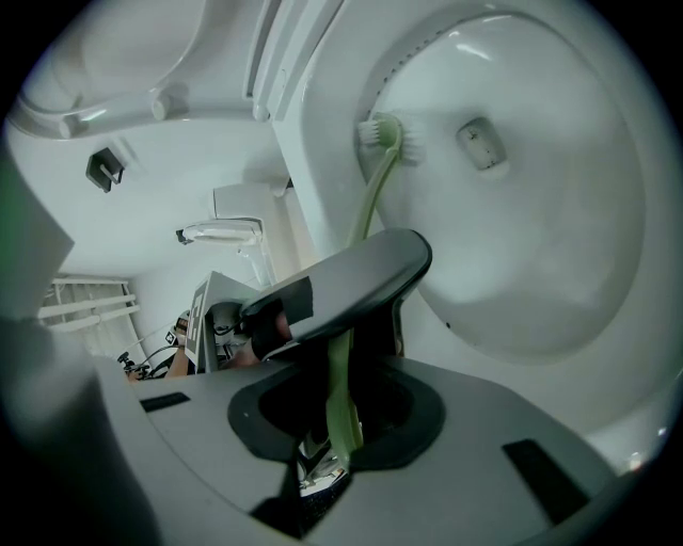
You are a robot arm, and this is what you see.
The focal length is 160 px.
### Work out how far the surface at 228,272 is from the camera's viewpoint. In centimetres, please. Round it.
Maybe 202cm.

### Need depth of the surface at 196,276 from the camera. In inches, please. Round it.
That's 72in.

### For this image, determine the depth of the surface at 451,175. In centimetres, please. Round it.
Roughly 22cm.

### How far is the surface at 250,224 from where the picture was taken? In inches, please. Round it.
It's 32in away.

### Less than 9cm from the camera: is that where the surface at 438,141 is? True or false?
false

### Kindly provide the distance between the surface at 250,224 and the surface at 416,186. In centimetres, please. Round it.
Just about 86cm.

